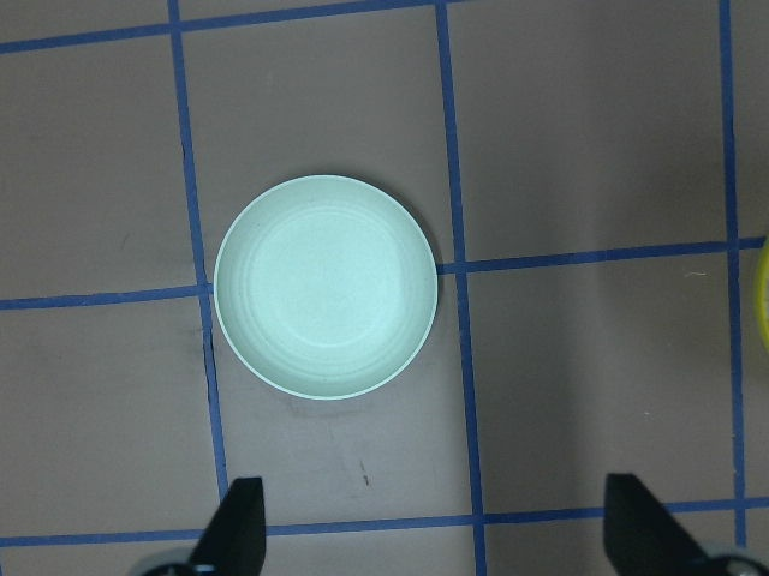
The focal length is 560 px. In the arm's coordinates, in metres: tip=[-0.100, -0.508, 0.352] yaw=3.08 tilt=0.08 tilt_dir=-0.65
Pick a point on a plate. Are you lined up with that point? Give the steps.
Plate: pixel (327, 281)
Spot straight below the gripper: (425, 330)
Gap right in the picture ≈ -0.091 m
Gap up in the picture ≈ 0.043 m
Picture right, in the arm's axes = (cos(yaw), sin(yaw)) = (cos(3.08), sin(3.08)) = (-0.998, 0.062)
Picture up, in the arm's axes = (-sin(yaw), cos(yaw)) = (-0.062, -0.998)
Move = gap right × picture right + gap up × picture up = -0.091 × (-0.998, 0.062) + 0.043 × (-0.062, -0.998) = (0.088, -0.049) m
Goal = tip + move = (-0.100, -0.508) + (0.088, -0.049) = (-0.012, -0.557) m
Length of the move = √(0.088² + (-0.049)²) = 0.101 m
Lined up (within 0.02 m)? 0.101 ≥ 0.02, so no
